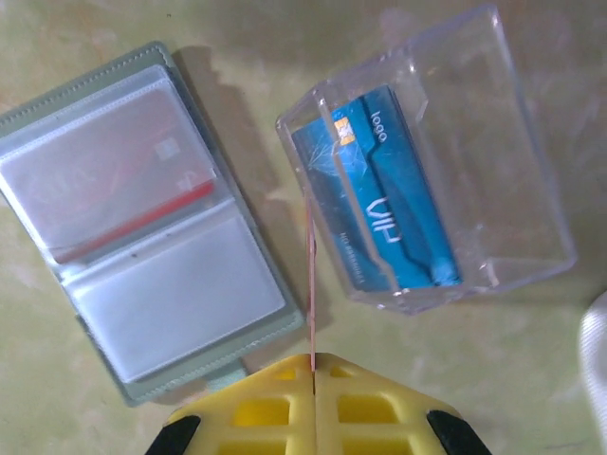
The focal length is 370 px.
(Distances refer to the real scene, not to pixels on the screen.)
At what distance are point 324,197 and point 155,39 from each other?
114mm

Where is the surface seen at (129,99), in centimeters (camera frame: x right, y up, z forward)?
(-8.3, 6.1, 17.3)

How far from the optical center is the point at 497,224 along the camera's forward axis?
0.663ft

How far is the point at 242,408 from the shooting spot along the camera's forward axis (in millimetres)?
70

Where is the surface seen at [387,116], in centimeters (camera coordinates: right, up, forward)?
(3.3, 4.5, 14.8)

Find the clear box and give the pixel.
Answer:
[493, 142]

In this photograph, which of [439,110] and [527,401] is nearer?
[439,110]

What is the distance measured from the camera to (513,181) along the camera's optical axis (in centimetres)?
20.0

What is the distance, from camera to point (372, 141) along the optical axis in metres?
0.15

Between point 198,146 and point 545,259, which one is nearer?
point 198,146

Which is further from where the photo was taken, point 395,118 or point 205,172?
point 205,172

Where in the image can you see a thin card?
[310, 284]

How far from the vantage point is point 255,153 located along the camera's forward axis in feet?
0.62

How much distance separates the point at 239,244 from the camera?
7.31 inches

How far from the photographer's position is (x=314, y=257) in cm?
19.8

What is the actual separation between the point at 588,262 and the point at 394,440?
0.694ft

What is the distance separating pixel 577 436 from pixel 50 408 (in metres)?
0.30

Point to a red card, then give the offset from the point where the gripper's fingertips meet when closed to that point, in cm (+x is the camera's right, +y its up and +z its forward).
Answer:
[103, 180], offset (-9.9, 5.9, 8.3)

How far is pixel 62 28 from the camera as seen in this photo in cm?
17.7

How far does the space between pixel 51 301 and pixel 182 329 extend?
0.07 metres
